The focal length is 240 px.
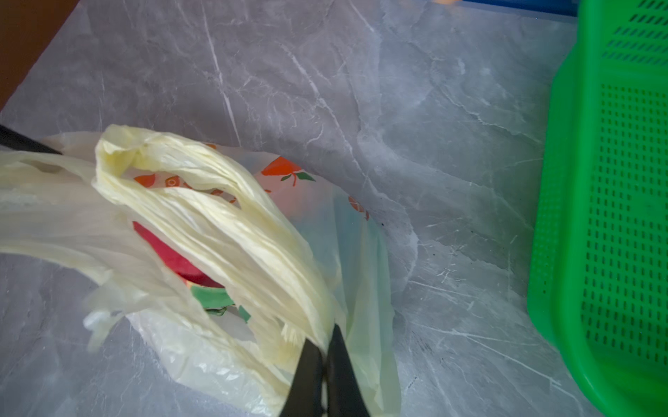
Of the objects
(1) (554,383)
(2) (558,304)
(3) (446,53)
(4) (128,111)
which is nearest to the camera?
(2) (558,304)

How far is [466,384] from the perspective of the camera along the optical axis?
0.24 metres

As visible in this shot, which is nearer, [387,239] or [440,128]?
[387,239]

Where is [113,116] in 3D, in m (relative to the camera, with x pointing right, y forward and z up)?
(-0.359, 0.369, 0.140)

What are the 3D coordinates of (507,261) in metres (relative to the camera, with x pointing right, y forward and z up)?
(0.186, 0.262, -0.053)

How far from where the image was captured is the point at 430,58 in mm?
330

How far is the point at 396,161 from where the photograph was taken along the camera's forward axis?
0.30 metres

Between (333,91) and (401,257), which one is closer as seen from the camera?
(401,257)

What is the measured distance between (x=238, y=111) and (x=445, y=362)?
0.39m

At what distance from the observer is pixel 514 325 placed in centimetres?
24.9

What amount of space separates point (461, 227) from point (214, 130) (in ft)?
1.16

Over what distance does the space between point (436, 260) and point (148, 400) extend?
0.36m

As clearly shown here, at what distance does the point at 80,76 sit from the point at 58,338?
402 mm

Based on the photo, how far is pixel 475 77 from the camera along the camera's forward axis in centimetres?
31.6

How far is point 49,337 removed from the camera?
0.980ft

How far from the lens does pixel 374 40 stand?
34.7cm

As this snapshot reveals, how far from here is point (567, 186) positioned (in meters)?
0.18

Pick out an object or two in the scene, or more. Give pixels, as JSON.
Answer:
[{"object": "green perforated basket", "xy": [619, 215]}, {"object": "loop handle", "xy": [223, 215]}]
